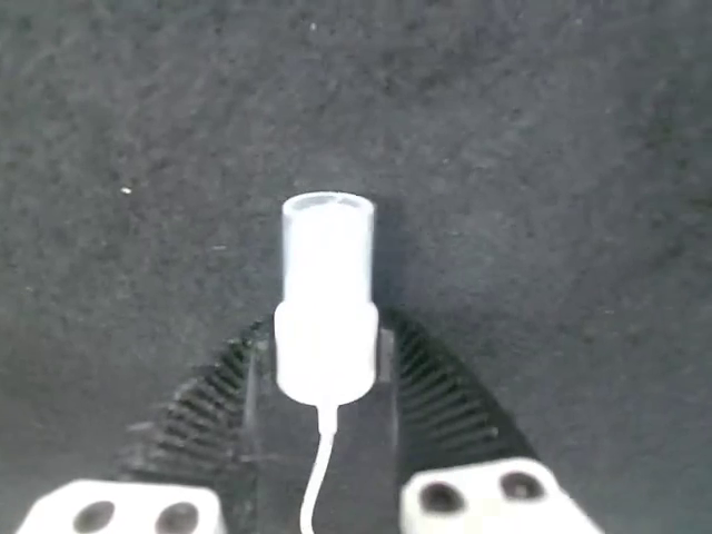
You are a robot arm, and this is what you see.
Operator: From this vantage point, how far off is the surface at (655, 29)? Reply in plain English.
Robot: The z-distance from the camera to the surface at (655, 29) is 8.9 centimetres.
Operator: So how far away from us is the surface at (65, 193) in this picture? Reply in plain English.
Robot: The depth of the surface at (65, 193) is 10.6 centimetres.
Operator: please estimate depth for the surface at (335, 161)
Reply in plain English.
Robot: The estimated depth of the surface at (335, 161) from the camera is 10.2 centimetres.
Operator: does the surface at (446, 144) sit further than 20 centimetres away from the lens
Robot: No
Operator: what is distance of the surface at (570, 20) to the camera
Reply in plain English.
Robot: The distance from the camera to the surface at (570, 20) is 8.9 centimetres.
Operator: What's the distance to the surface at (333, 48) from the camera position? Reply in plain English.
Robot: The camera sees the surface at (333, 48) at a depth of 9.3 centimetres.
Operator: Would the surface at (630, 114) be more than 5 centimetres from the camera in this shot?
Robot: Yes
